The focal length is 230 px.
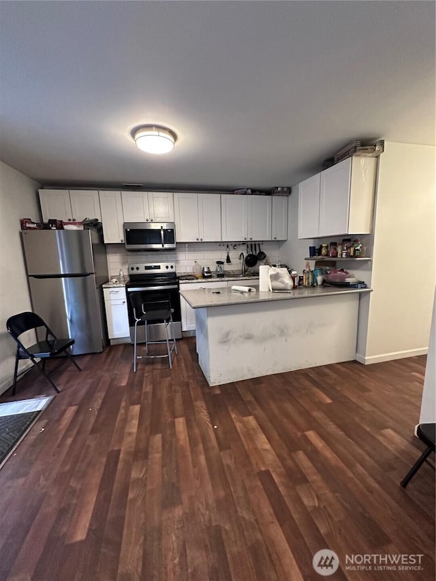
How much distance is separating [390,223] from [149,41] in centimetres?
261

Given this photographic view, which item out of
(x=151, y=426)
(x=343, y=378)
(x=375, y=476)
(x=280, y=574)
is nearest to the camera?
(x=280, y=574)

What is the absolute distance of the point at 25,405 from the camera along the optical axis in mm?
2066

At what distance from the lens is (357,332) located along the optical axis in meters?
2.73

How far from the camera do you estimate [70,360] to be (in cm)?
295

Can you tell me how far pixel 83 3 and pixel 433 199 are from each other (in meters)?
3.35

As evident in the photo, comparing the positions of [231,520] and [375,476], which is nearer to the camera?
[231,520]

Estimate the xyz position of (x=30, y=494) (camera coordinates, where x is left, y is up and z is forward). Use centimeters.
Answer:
(106, -116, 129)

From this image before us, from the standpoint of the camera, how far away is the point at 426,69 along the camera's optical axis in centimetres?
138

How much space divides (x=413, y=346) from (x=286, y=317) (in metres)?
1.77

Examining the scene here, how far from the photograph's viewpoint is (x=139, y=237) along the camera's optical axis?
348cm

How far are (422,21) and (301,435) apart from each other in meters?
2.44

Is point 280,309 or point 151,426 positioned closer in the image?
point 151,426

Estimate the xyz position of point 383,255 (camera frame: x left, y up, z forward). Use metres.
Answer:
(-1.82, 0.39, 2.48)

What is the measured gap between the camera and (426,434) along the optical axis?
1121 millimetres

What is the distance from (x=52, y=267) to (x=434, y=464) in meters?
4.01

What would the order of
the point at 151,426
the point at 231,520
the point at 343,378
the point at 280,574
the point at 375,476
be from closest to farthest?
the point at 280,574 → the point at 231,520 → the point at 375,476 → the point at 151,426 → the point at 343,378

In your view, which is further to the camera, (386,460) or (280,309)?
(280,309)

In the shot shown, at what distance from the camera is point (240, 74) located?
4.52ft

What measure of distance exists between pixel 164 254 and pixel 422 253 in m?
3.54

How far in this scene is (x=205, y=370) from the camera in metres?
2.41

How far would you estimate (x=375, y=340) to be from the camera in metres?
2.64

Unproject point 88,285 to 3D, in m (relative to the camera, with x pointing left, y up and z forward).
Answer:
(1.75, 0.07, 3.05)
